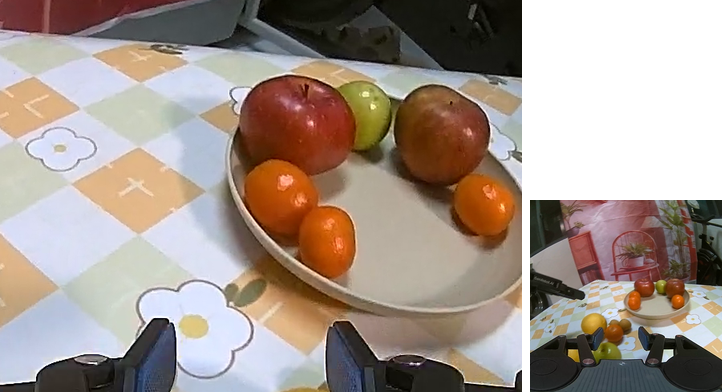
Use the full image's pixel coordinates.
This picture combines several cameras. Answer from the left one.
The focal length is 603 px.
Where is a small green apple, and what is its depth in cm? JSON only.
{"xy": [368, 113], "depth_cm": 37.9}
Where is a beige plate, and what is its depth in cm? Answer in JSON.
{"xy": [429, 282], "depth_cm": 32.4}
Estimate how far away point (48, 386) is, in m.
0.094
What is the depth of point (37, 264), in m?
0.290
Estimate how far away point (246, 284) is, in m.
0.308
